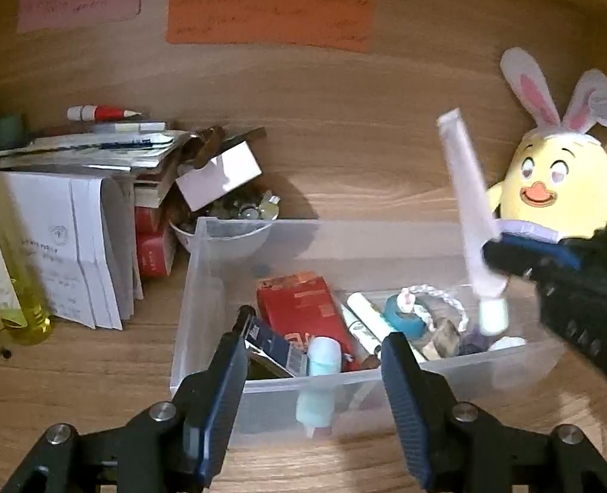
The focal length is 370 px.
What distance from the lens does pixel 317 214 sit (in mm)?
433

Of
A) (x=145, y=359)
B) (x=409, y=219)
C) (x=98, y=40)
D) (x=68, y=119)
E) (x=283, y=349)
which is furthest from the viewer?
(x=409, y=219)

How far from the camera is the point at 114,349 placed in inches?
10.04

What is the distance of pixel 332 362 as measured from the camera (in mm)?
234

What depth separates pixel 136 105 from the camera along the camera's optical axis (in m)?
0.331

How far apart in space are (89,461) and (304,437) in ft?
0.517

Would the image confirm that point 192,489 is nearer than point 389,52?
Yes

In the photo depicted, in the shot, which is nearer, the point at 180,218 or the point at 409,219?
the point at 180,218

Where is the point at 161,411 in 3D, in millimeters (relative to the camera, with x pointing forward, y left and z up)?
(76, 34, -39)

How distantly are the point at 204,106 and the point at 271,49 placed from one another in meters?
0.090

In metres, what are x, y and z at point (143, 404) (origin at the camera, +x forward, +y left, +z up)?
(0.217, 0.111, -0.108)

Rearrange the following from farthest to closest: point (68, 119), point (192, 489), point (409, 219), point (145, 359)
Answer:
point (409, 219) → point (68, 119) → point (145, 359) → point (192, 489)

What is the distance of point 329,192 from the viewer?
42.1cm

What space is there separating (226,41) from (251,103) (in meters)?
0.071

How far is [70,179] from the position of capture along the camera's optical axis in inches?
8.09

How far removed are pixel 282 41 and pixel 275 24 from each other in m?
0.020

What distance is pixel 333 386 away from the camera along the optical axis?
6.44 inches

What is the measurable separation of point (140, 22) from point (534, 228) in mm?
453

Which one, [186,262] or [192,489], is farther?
[186,262]

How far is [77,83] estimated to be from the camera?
30.3 cm

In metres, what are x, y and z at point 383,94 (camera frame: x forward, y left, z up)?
(0.371, -0.087, 0.167)

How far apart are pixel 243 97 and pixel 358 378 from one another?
29.7cm

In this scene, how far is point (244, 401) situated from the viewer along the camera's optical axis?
160mm
